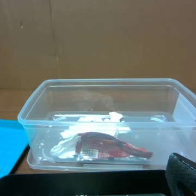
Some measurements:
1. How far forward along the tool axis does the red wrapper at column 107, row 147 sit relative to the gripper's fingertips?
170 millimetres
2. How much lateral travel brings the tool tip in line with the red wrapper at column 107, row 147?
Right by 44 millimetres
